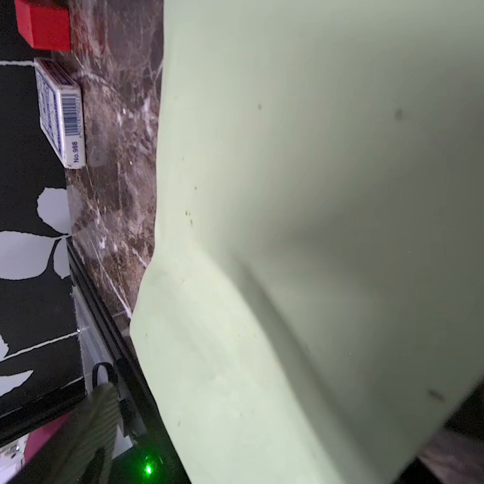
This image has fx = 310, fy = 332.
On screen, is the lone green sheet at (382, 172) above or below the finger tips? above
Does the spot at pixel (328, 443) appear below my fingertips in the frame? yes
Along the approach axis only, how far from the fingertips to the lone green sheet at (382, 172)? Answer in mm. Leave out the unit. 6
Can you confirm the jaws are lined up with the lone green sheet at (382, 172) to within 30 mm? no
